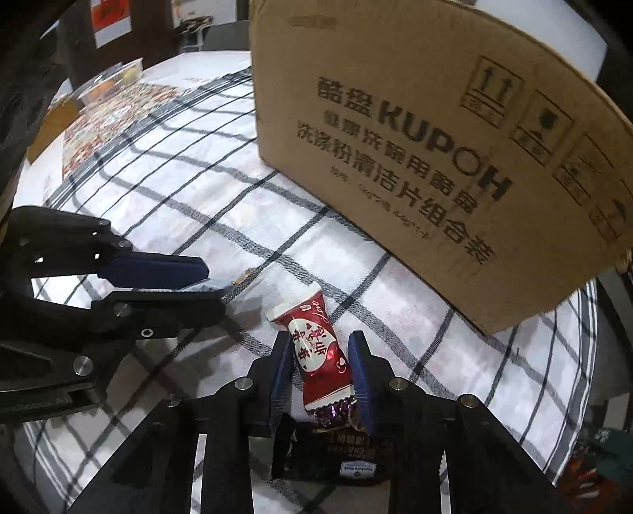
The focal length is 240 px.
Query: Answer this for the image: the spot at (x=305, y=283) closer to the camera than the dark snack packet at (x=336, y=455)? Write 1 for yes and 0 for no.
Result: 0
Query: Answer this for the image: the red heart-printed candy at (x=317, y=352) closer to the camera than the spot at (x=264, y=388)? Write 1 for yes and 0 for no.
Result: 0
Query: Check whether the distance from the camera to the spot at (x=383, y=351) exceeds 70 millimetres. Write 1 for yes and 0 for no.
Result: 1
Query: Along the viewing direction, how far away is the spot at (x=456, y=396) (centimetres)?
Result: 12.1 centimetres
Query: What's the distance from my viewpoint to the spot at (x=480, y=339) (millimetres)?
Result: 138 millimetres
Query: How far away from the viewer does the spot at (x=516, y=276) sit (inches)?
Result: 3.6 inches
